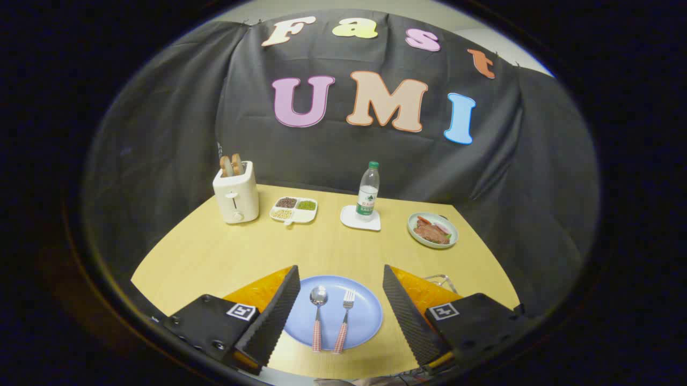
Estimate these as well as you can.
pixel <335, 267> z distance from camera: 404 mm
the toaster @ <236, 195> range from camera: 445 mm
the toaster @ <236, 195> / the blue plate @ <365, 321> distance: 493 mm
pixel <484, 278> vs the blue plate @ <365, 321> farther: pixel <484, 278>
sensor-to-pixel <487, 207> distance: 830 mm
